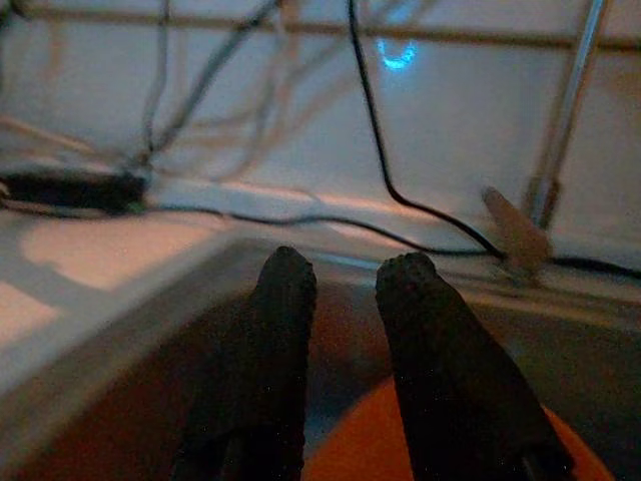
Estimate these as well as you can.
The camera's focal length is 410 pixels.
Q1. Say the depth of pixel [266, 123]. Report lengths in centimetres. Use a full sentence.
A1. Along the camera's viewing axis, pixel [266, 123] is 40.7 centimetres out.

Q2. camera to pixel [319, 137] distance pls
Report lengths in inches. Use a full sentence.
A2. Pixel [319, 137] sits 15.8 inches from the camera.

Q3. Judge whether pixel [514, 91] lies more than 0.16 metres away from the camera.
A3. yep

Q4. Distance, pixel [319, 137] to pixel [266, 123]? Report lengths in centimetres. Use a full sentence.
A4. The real-world distance between pixel [319, 137] and pixel [266, 123] is approximately 5.7 centimetres.

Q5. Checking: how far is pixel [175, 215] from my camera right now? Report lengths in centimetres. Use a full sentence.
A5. Pixel [175, 215] has a depth from the camera of 41.7 centimetres.

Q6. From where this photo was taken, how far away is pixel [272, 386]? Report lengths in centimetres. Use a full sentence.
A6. Relative to the camera, pixel [272, 386] sits at a depth of 6.1 centimetres.

